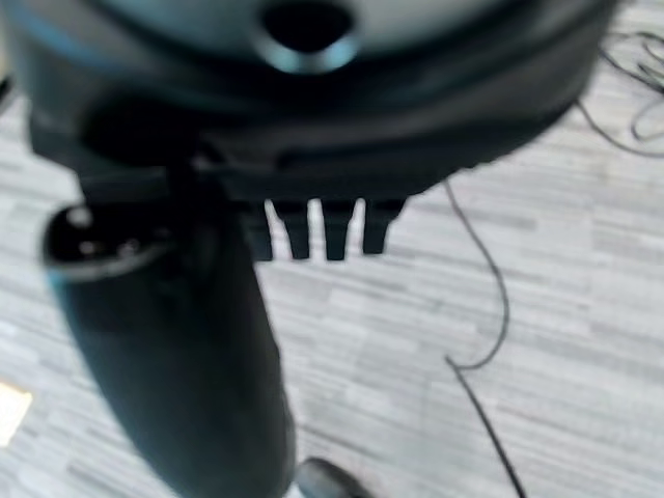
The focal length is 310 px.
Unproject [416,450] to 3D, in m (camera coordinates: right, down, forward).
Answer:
(0.150, 0.338, 0.556)

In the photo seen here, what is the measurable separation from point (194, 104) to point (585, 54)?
0.06 meters

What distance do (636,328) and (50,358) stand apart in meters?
1.26

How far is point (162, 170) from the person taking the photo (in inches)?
2.45

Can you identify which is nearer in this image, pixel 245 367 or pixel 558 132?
pixel 245 367

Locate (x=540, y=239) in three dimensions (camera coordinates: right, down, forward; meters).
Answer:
(0.445, -0.045, 0.671)

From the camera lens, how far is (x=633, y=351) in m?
0.56

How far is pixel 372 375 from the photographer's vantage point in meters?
0.62

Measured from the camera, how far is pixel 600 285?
0.61m

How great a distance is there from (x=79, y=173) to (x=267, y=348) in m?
0.06

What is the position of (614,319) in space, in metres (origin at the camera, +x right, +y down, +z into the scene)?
(0.529, 0.110, 0.584)

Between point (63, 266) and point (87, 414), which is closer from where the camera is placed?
point (63, 266)

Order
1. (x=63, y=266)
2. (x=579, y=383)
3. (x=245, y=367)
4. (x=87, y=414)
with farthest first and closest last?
(x=87, y=414) > (x=579, y=383) > (x=245, y=367) > (x=63, y=266)

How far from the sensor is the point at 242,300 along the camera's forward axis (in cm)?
7.9

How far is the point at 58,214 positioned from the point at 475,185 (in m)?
0.81

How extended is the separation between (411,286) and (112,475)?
0.72 meters

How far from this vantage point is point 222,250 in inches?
2.88

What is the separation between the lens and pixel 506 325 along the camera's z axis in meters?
0.62

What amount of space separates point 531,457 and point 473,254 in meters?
0.38

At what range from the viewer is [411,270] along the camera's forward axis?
2.287 ft

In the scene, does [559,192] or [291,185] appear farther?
[559,192]

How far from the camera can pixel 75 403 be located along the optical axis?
0.70 meters

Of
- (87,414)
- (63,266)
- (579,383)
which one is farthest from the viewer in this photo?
(87,414)
